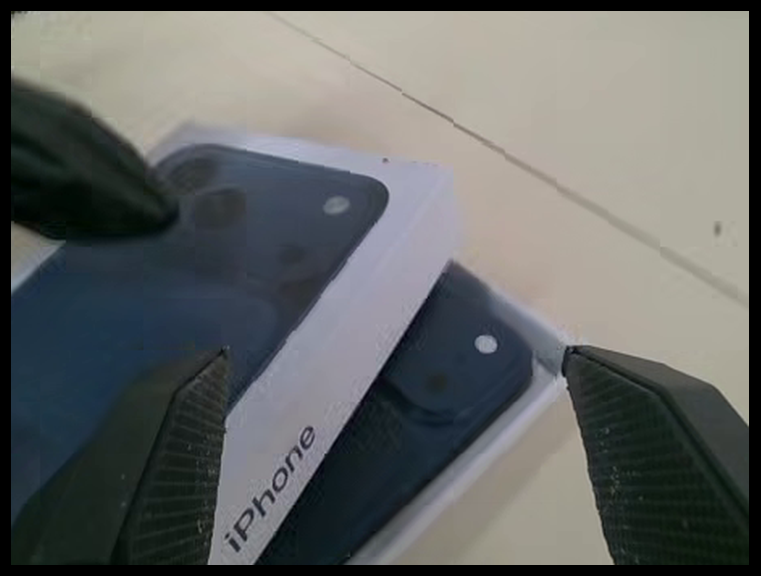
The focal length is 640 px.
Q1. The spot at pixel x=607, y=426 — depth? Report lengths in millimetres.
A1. about 89 mm

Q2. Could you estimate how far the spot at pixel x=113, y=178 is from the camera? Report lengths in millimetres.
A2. about 147 mm

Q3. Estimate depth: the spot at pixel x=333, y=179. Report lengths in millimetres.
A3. about 190 mm

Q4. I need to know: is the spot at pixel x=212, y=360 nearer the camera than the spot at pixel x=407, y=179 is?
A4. yes

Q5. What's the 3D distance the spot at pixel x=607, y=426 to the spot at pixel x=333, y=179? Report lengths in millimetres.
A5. about 122 mm

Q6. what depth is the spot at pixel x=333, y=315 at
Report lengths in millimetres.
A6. about 153 mm

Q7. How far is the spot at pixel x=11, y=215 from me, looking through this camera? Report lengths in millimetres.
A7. about 153 mm

